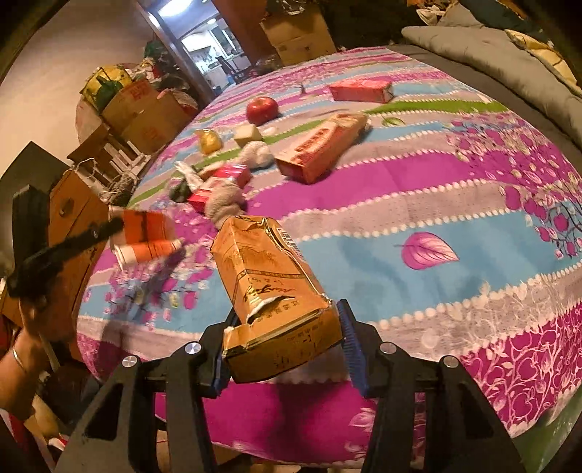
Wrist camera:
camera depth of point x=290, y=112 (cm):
44.2
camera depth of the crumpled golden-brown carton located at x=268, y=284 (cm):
9.6
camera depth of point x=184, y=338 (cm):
18.0
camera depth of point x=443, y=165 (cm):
20.0
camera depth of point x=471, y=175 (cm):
17.8
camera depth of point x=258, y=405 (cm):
12.6
